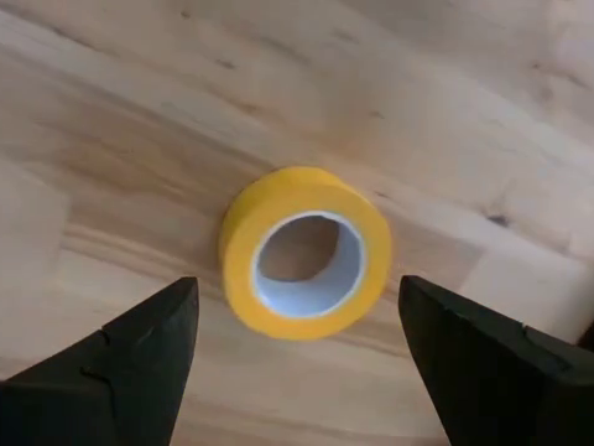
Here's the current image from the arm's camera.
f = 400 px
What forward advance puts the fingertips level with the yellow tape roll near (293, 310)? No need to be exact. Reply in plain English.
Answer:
Along the tool axis, the yellow tape roll near (293, 310) sits beyond the tool tip by 3 centimeters.
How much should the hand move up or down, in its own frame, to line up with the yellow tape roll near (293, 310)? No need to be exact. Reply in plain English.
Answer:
The up/down move of the end effector in its own frame that lines it up with the yellow tape roll near (293, 310) is 3 centimeters down.
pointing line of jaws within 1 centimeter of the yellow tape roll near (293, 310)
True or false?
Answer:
False.
